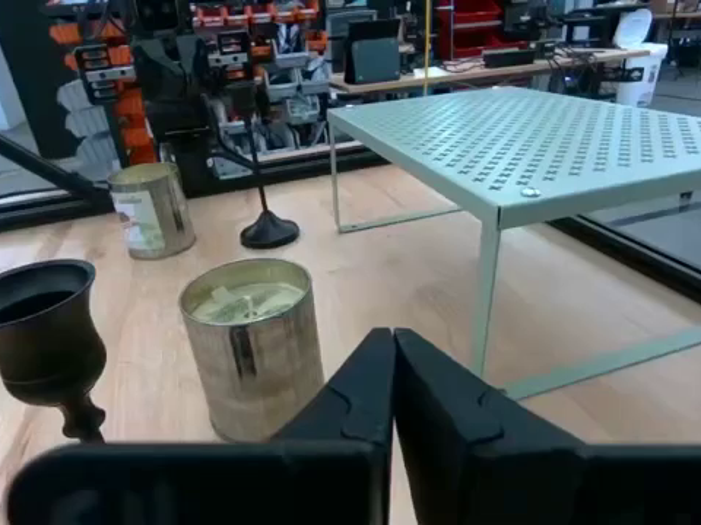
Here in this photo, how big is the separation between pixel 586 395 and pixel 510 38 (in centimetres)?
384.9

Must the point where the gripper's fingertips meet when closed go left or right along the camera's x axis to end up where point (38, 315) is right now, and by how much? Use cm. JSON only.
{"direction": "left", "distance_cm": 8.0}

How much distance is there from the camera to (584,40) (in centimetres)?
339.3

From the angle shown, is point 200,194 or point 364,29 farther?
point 364,29

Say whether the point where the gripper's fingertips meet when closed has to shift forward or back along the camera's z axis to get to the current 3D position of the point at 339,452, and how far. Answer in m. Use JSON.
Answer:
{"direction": "back", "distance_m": 0.074}

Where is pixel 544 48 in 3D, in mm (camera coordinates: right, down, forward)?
(1062, -1175, 2620)

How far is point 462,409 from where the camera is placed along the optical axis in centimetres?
6.7

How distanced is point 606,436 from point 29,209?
0.730 metres

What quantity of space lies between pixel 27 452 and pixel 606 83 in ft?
11.314

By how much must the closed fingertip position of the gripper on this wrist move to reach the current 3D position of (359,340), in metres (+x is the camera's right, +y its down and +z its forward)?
(-0.002, 0.039, 0.248)

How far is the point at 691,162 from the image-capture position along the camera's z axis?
9.98 inches

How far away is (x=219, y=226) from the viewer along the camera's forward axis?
582 millimetres

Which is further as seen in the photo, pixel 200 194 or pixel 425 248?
pixel 200 194

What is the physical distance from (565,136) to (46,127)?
12.913 ft

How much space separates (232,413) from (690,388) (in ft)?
0.895

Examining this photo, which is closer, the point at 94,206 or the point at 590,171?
the point at 590,171

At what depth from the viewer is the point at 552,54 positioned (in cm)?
260.1

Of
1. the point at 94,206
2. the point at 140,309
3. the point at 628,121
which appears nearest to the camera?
the point at 628,121

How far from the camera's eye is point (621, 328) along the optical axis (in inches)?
13.54

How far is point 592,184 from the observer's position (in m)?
0.232

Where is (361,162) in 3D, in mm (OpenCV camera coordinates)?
(17, -157, 749)

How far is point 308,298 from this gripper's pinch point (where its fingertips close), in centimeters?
15.9

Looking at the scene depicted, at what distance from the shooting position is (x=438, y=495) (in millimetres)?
70

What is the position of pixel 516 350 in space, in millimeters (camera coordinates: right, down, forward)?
(115, 62, 331)

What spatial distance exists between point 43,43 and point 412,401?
3967 millimetres

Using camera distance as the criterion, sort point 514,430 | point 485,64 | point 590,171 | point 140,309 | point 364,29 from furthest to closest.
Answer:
1. point 485,64
2. point 364,29
3. point 140,309
4. point 590,171
5. point 514,430

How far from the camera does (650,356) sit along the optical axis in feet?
1.036
